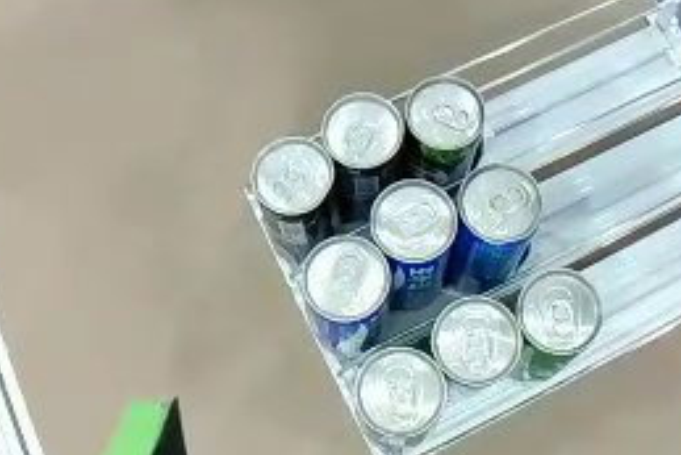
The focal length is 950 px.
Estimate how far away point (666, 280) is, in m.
0.688
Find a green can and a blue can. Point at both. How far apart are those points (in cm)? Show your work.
Green can: at (558, 301), depth ≈ 54.1 cm
Blue can: at (498, 195), depth ≈ 56.4 cm
Gap in the image plane ≈ 6.9 cm
Depth gap = 56.4 − 54.1 = 2.3 cm
Total distance = √(gap in the image plane² + depth gap²) = √(6.9² + 2.3²) = 7.3 cm
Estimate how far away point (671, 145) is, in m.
0.727
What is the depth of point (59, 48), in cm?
74.8
